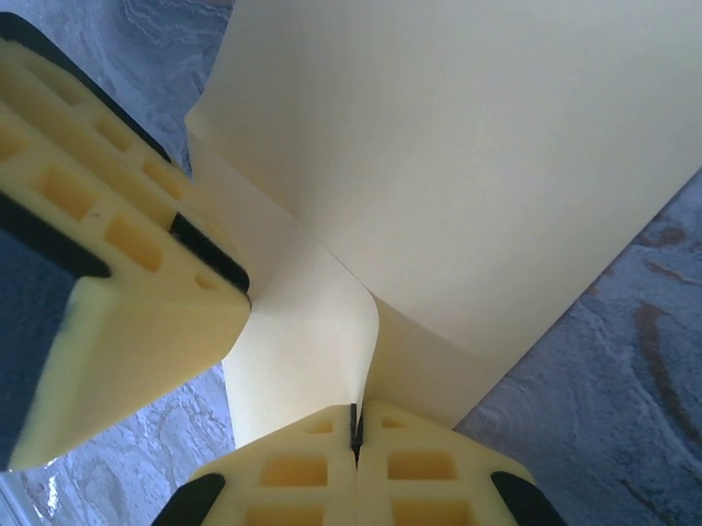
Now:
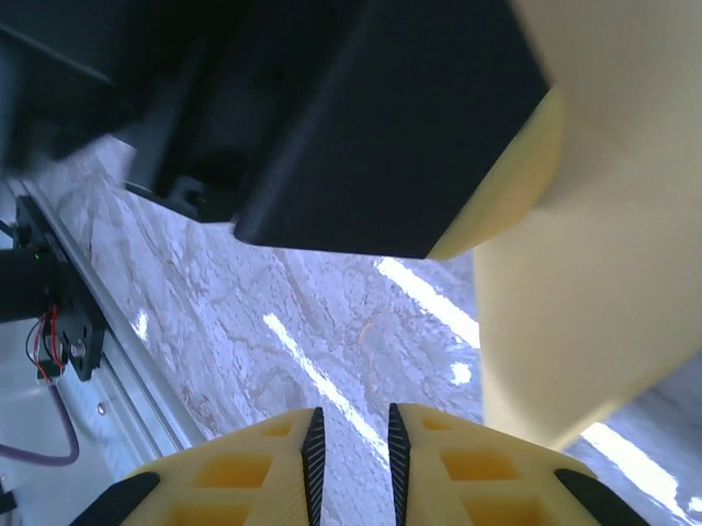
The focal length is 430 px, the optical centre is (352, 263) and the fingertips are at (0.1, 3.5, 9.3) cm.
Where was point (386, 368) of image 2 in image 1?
[184, 465]
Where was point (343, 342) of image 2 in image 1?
[146, 435]
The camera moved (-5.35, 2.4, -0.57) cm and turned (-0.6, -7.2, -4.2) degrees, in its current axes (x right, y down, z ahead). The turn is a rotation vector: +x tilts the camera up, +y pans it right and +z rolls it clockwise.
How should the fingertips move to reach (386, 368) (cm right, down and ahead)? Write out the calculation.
Match in image 1: (184, 465)
Lens distortion: small
Without the rotation = (184, 465) rotated by (0.6, 7.2, 4.2) degrees = (231, 441)
Disparity in x = 231 - 386 = -155 px
Pixels from centre = 231 - 352 = -121 px
Depth = (focal length * move right - pixels from centre * move ahead) / disparity = (430 * (-5.35) - (-121) * (-0.57)) / (-155) = (-2300.5 - 68.97) / (-155) = -2369.47 / (-155) = 15.3 cm
Right of the camera = (x - centre x) * depth / focal length = (386 - 352) * 15.3 / 430 = 1.2 cm
Down from the camera = (y - centre y) * depth / focal length = (368 - 263) * 15.3 / 430 = 3.7 cm
From the fingertips = (right, down, depth) - fingertips = (1.2, 3.7, 15.3) - (0.1, 3.5, 9.3) = (1.1, 0.2, 6.0) cm
Between the fingers? no
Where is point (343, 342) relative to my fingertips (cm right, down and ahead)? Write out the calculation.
Match in image 1: (146, 435)
Lens distortion: small
Without the rotation = (146, 435) rotated by (0.6, 7.2, 4.2) degrees = (199, 408)
Disparity in x = 199 - 343 = -144 px
Pixels from centre = 199 - 352 = -153 px
Depth = (focal length * move right - pixels from centre * move ahead) / disparity = (430 * (-5.35) - (-153) * (-0.57)) / (-144) = (-2300.5 - 87.21) / (-144) = -2387.71 / (-144) = 16.6 cm
Right of the camera = (x - centre x) * depth / focal length = (343 - 352) * 16.6 / 430 = -0.3 cm
Down from the camera = (y - centre y) * depth / focal length = (342 - 263) * 16.6 / 430 = 3.0 cm
From the fingertips = (right, down, depth) - fingertips = (-0.3, 3.0, 16.6) - (0.1, 3.5, 9.3) = (-0.4, -0.5, 7.3) cm
Between the fingers? no
